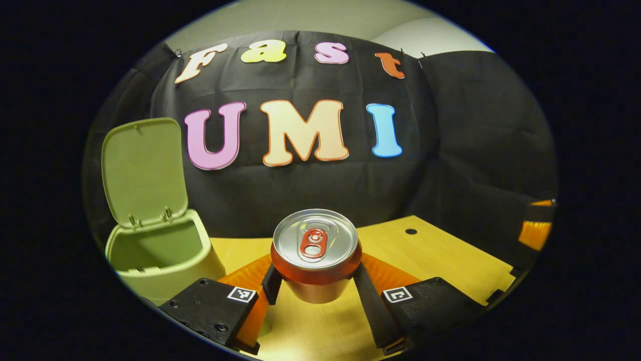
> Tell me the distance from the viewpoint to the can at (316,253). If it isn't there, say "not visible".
9.3cm
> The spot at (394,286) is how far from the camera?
7.0cm
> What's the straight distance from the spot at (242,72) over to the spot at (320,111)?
40.8cm
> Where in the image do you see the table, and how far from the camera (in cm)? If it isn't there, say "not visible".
(440,261), 32.1cm
